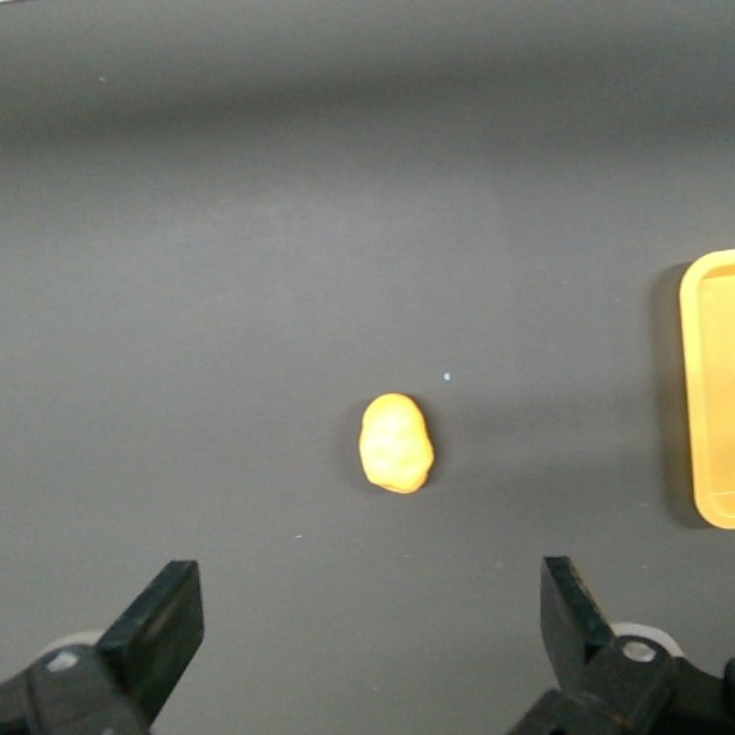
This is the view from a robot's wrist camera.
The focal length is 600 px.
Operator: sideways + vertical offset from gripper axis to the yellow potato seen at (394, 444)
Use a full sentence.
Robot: The sideways and vertical offset from the gripper's axis to the yellow potato seen at (394, 444) is 0.5 cm to the left and 3.4 cm down.
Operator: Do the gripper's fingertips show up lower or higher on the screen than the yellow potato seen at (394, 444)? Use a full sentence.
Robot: The gripper's fingertips are lower in the photo.
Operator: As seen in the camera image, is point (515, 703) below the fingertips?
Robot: Yep.
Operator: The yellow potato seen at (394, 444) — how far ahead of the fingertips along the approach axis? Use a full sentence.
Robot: The approach depth from the fingertips to the yellow potato seen at (394, 444) is about 37.2 cm.
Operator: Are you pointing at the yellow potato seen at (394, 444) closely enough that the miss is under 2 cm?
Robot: nope
